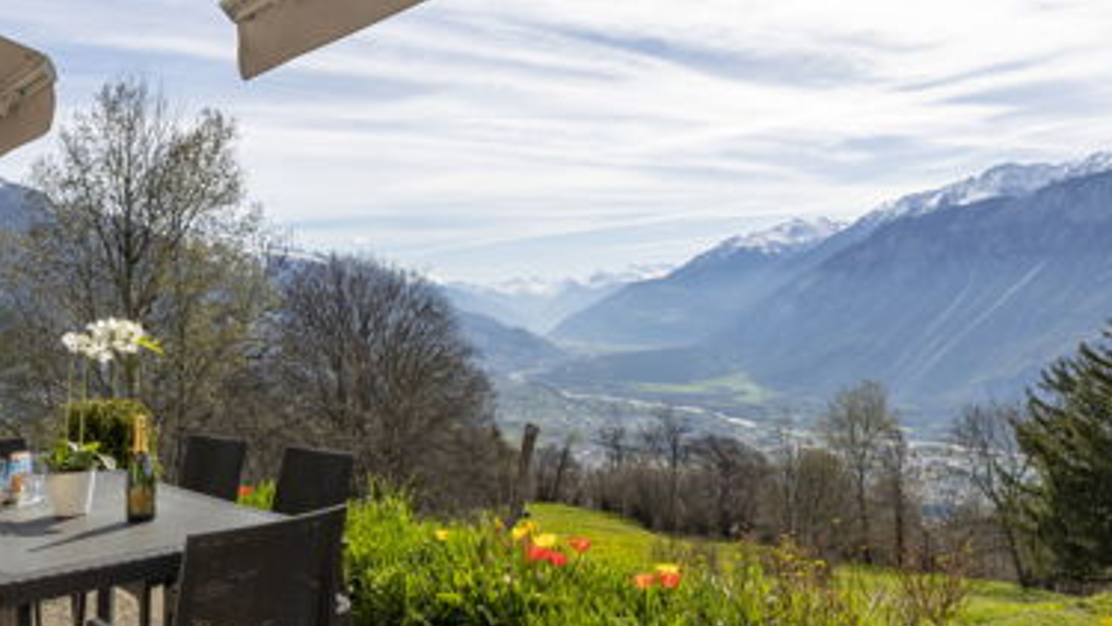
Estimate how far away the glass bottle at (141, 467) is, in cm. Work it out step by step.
Edges: (142, 413), (141, 523)
True size ≈ 38.2 cm
Apparent size = √((142 − 141)² + (523 − 413)²) = 110 px
Focal length ≈ 820 px
Depth = focal length × true size / apparent size = 820 × 38.2 / 110 = 284.8 cm
